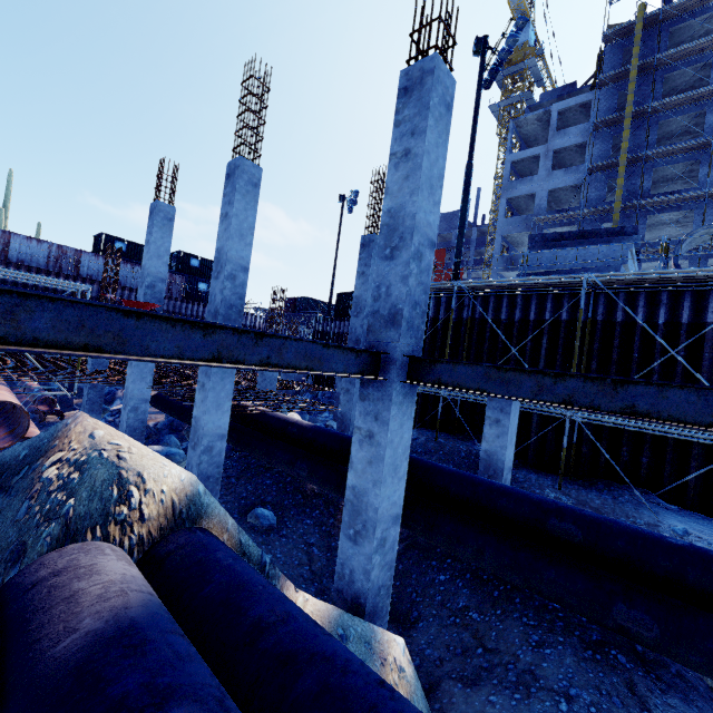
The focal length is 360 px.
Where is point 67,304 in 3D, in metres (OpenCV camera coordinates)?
(-1.92, -0.34, 2.36)

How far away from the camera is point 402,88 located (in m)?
5.19

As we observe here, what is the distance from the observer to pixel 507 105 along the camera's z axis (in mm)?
49750

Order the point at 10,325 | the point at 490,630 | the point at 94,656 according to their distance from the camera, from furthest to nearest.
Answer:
the point at 490,630 → the point at 10,325 → the point at 94,656

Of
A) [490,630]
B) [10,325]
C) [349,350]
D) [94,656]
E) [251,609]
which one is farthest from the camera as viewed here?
[490,630]

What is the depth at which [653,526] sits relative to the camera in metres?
8.38

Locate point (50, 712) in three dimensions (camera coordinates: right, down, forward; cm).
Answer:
(-144, 168, 168)

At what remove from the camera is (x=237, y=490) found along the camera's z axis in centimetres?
1052

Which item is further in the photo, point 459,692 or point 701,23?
point 701,23

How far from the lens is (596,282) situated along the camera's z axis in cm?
1091

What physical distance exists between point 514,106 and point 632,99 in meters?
24.5

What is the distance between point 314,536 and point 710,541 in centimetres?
867

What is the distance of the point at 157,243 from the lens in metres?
11.6

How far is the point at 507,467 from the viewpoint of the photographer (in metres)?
8.70

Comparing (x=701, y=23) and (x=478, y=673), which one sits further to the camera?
(x=701, y=23)

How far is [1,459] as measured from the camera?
416 centimetres

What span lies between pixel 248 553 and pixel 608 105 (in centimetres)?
4494

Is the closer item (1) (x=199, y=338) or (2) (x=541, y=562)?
(1) (x=199, y=338)

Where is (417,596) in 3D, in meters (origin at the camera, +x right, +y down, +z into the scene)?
(1.15, 4.56, 6.78)

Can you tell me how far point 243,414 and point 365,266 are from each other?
628 cm

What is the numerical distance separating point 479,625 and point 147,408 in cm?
1104

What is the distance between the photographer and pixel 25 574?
2527 mm

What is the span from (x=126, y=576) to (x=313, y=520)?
7444 mm
